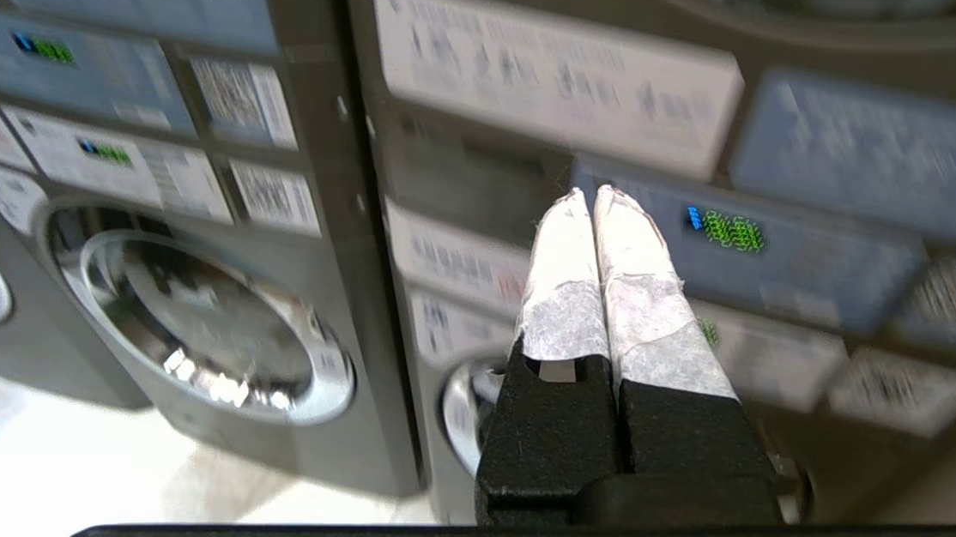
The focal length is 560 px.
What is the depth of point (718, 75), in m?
0.382
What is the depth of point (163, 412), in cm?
124.6
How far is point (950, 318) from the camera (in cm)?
46.5
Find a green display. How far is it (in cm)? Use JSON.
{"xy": [734, 232], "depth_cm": 46.3}
